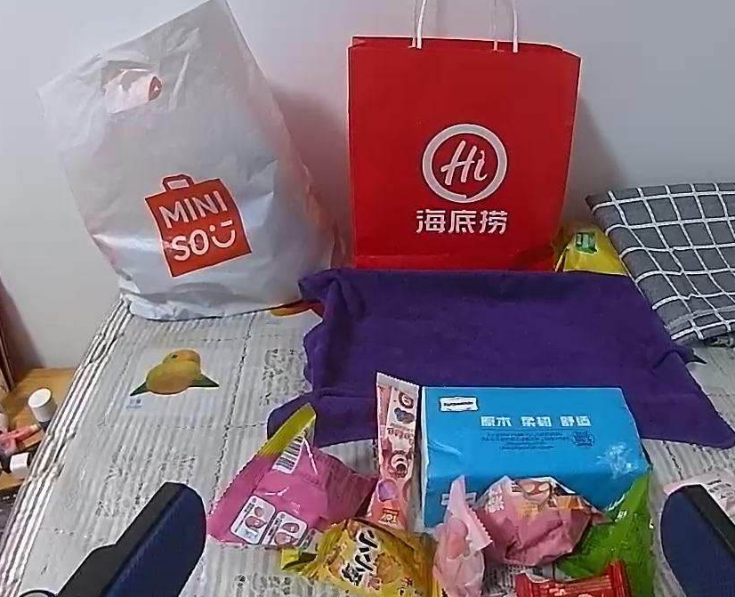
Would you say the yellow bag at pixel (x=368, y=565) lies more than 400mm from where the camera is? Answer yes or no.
no
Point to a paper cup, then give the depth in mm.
not in frame
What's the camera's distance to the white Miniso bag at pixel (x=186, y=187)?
494mm
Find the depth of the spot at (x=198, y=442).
427mm
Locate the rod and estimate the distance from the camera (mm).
not in frame
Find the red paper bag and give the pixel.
(x=462, y=151)
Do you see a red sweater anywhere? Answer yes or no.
no
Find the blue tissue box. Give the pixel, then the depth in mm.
(x=529, y=440), 340mm
